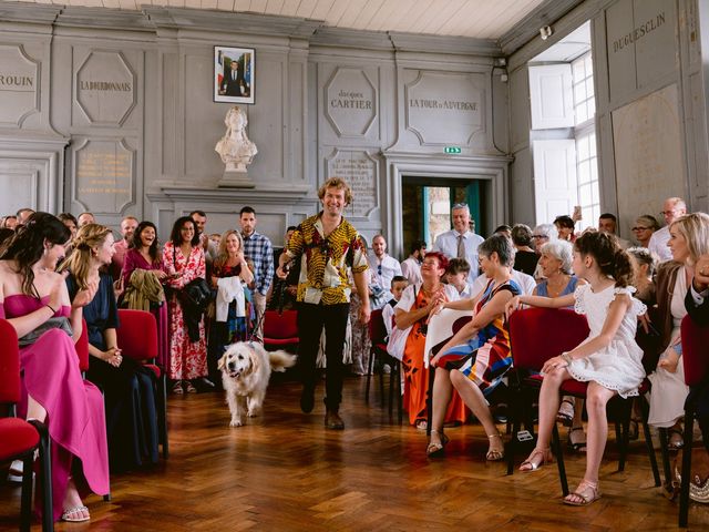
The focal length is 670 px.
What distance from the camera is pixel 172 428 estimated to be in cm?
416

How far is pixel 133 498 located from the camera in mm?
2689

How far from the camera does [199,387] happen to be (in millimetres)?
5949

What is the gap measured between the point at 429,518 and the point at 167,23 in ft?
24.2

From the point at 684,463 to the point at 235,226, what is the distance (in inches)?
257

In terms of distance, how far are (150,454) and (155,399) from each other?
1.00 feet

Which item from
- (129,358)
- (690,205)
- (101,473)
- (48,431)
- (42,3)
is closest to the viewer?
(48,431)

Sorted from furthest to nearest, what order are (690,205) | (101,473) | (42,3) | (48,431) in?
(42,3)
(690,205)
(101,473)
(48,431)

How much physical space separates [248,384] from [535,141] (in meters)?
5.87

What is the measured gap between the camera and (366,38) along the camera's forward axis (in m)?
8.90

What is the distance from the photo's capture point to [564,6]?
7.87m

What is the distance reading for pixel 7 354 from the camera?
1996 millimetres

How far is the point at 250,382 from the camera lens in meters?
4.39

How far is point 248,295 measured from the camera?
20.4ft

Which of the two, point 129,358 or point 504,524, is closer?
point 504,524

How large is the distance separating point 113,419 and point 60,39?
653cm

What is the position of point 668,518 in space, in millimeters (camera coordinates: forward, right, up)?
(2375, 1117, -897)

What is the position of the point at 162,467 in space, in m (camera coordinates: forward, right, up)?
(3.20, -0.92, -0.96)

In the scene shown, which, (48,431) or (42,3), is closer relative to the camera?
(48,431)

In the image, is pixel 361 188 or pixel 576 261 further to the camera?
pixel 361 188

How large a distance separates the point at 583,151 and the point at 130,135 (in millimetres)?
5744

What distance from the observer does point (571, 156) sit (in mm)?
8734

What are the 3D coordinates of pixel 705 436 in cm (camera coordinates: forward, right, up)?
(221, 116, -56)
